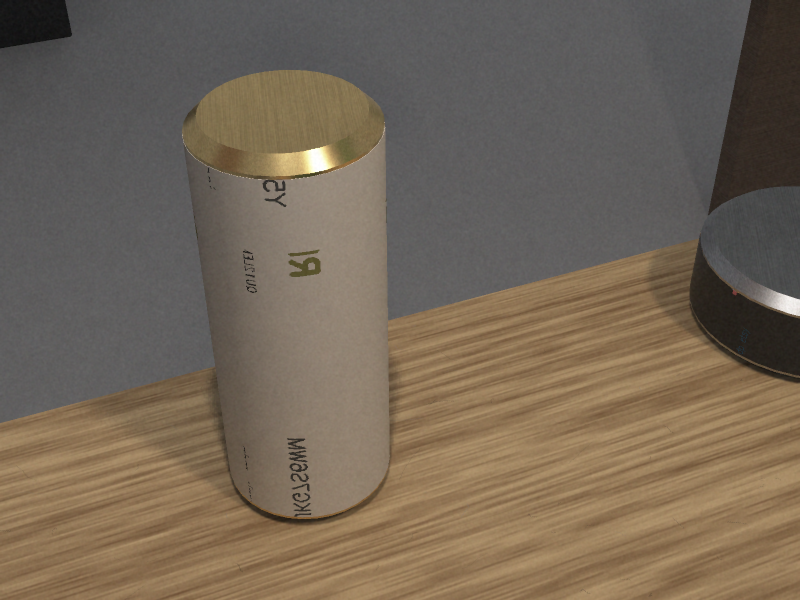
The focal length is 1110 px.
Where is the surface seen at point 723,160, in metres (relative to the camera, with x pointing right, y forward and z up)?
(0.475, 1.628, 0.205)

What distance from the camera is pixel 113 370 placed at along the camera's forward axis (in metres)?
1.429

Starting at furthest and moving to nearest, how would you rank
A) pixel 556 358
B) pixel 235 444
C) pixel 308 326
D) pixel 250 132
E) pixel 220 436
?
pixel 556 358 → pixel 220 436 → pixel 235 444 → pixel 308 326 → pixel 250 132

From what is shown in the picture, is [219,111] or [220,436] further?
[220,436]

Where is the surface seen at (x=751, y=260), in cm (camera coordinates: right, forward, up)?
(12.8, 40.3, 1.4)

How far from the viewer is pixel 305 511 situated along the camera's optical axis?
0.346 meters

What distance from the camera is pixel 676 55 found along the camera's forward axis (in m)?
2.137

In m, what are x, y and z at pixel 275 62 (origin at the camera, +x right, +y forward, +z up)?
(-0.238, 2.120, 0.455)

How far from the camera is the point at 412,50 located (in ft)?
7.083

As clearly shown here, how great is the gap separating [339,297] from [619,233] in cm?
141.5

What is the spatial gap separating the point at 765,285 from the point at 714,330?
0.101 ft

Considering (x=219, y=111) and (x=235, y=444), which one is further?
(x=235, y=444)

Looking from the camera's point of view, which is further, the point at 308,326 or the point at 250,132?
the point at 308,326

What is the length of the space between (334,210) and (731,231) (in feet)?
0.644

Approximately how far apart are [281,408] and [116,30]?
6.799 ft

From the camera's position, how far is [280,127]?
0.921 feet

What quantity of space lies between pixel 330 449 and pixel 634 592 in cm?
10.0

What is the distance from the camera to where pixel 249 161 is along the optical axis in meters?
0.271

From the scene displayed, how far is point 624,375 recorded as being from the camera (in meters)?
0.406

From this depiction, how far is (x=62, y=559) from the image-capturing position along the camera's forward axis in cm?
34.1

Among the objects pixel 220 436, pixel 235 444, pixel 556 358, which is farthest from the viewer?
pixel 556 358

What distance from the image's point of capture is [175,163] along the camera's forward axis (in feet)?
6.005

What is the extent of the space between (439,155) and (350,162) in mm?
1587
